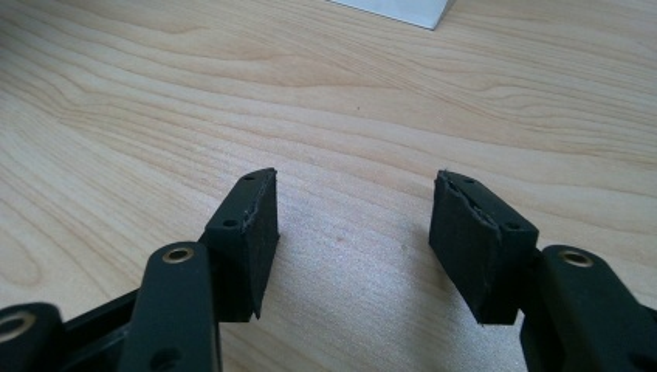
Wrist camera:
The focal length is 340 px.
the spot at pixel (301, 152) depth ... 0.129m
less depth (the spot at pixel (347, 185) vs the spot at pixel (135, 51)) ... the spot at pixel (347, 185)
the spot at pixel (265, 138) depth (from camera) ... 0.133m
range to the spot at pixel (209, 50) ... 0.167m
